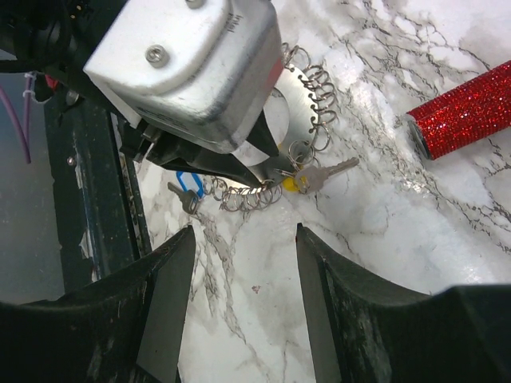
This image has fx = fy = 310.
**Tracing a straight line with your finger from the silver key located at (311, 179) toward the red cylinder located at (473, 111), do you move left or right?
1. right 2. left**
1. right

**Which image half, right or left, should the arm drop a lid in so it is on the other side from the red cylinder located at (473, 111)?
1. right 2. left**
2. left

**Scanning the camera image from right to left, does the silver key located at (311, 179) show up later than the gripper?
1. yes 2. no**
2. no

